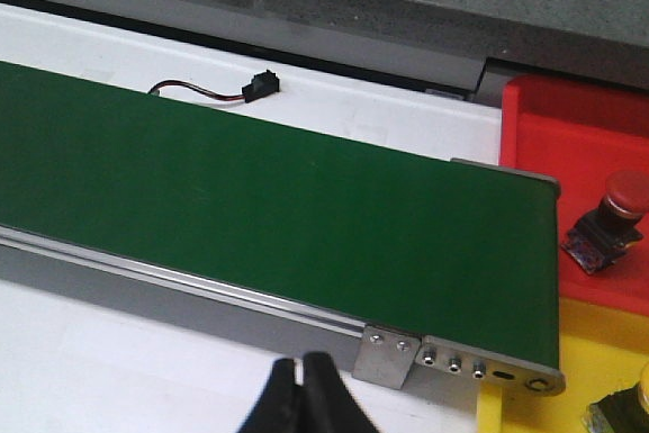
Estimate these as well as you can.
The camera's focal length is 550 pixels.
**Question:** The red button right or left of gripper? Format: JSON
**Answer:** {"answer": "right"}

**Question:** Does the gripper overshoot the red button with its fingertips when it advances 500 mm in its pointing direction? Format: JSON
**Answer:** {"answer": true}

